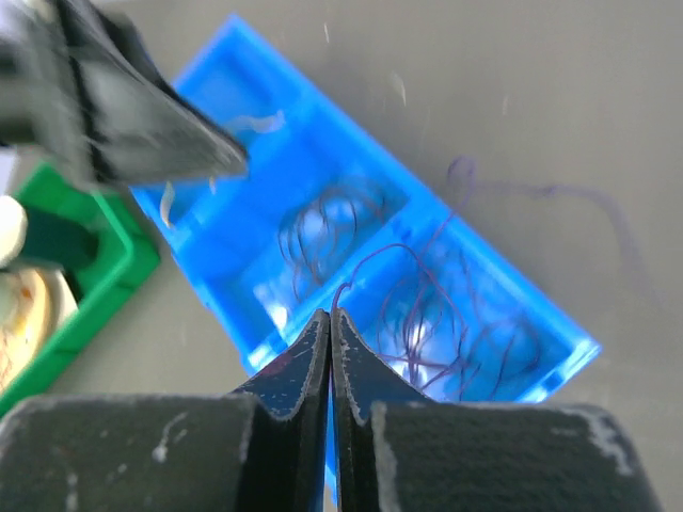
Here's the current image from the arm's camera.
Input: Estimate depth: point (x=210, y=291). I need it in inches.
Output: 17.6
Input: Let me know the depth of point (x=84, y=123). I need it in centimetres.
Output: 20.1
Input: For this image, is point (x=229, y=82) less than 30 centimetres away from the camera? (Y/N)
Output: N
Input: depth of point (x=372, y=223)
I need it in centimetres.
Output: 44.7
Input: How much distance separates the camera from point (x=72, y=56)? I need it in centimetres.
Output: 19.2
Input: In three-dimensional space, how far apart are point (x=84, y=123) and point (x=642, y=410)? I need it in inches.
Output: 17.2
